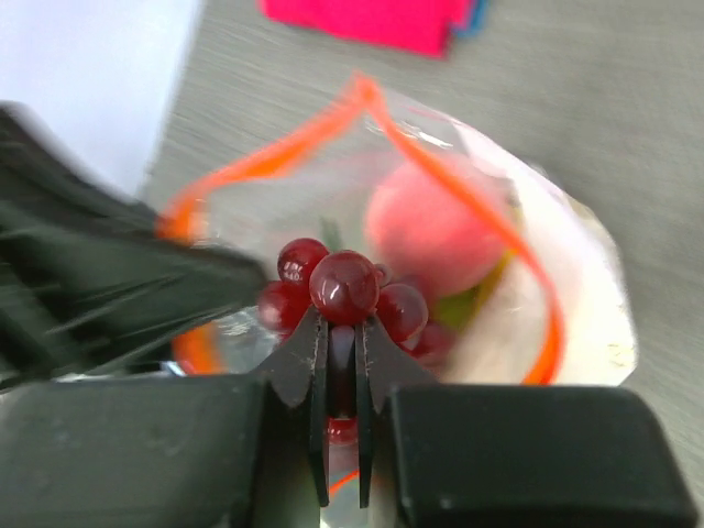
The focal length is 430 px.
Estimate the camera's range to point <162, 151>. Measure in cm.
61.1 cm.
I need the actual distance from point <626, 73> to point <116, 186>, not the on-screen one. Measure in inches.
26.6 in.
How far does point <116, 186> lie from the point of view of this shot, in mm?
671 mm.
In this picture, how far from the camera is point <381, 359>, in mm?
94 mm.
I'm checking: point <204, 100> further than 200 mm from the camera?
Yes.
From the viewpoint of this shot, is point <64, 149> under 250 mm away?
No.
